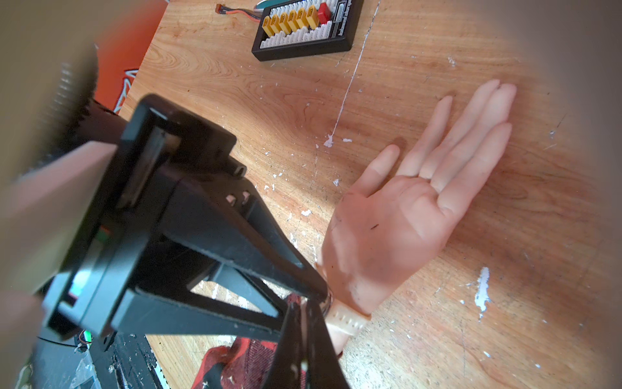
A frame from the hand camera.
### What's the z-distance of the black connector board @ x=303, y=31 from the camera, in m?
0.27

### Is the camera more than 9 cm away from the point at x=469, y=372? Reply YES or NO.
YES

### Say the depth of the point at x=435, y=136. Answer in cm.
18

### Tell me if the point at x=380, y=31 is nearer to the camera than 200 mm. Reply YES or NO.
NO

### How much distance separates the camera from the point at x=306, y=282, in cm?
11

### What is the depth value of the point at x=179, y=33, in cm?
47

